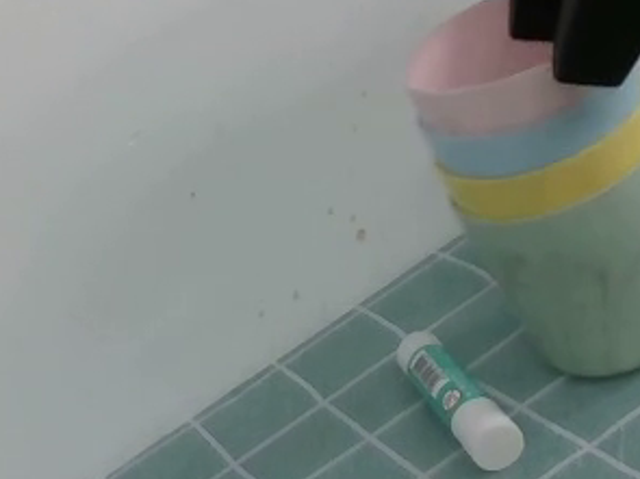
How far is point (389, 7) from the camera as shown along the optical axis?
0.619m

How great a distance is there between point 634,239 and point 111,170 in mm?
220

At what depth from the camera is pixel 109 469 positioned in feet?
2.024

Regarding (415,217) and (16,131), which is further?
(415,217)

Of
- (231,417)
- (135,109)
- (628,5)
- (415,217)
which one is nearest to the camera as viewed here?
(628,5)

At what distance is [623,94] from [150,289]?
23.2 centimetres

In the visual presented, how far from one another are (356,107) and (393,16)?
4.4cm

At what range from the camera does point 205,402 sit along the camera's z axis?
24.93 inches

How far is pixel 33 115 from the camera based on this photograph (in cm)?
54.8

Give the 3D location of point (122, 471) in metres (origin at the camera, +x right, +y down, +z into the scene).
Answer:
(-0.093, 0.110, 0.614)

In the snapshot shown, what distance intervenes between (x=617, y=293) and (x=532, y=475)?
0.248ft

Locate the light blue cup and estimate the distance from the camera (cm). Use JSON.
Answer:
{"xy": [536, 141], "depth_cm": 47.0}

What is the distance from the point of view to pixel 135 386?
611mm

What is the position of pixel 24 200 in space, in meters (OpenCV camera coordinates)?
(-0.125, -0.017, 0.556)

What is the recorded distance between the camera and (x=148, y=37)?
56.4cm

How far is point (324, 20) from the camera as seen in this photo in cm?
60.4

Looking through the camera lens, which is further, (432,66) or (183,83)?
(183,83)

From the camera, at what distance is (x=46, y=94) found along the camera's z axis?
1.798ft
